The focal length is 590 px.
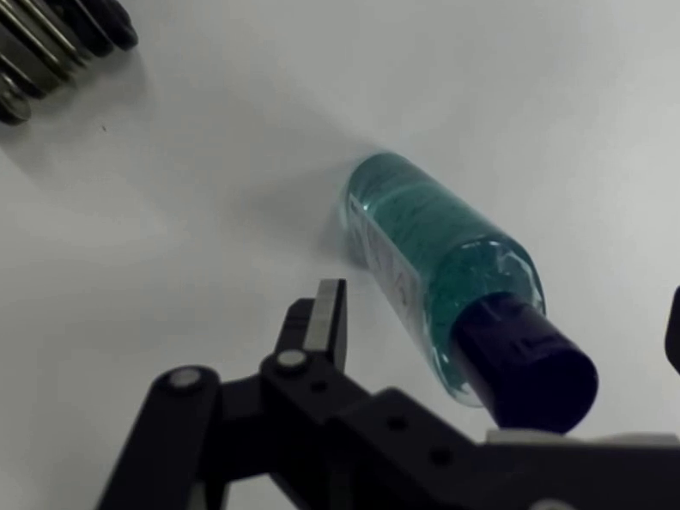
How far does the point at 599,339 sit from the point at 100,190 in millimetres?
218

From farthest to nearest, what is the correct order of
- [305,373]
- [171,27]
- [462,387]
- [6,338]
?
[6,338], [171,27], [462,387], [305,373]

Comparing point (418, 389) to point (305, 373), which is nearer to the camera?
point (305, 373)

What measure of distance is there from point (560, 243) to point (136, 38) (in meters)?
0.175

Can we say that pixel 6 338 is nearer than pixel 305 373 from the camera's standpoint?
No

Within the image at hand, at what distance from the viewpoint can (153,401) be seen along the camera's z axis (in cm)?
10.7

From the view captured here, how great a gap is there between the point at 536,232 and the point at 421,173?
73 millimetres

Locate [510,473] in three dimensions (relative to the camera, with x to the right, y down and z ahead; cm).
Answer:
(2.3, 3.0, 7.9)

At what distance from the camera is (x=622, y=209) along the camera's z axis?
0.240 m

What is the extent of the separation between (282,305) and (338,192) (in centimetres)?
4.9

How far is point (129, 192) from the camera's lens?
7.80 inches

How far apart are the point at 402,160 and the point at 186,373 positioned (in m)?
0.118

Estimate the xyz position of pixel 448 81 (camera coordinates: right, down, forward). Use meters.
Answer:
(0.038, -0.061, 0.204)

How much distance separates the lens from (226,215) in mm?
208

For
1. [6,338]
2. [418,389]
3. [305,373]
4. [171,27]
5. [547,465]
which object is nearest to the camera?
[547,465]

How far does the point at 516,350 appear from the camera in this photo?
0.391 feet

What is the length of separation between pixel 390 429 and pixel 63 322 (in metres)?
0.160

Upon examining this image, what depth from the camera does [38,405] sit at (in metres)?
0.222

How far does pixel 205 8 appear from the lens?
18.1 centimetres

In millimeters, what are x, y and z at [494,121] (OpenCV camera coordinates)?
(57, -49, 213)

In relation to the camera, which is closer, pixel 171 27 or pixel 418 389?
pixel 171 27

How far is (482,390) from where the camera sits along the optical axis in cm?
12.4

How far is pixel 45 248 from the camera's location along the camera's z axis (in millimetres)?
200
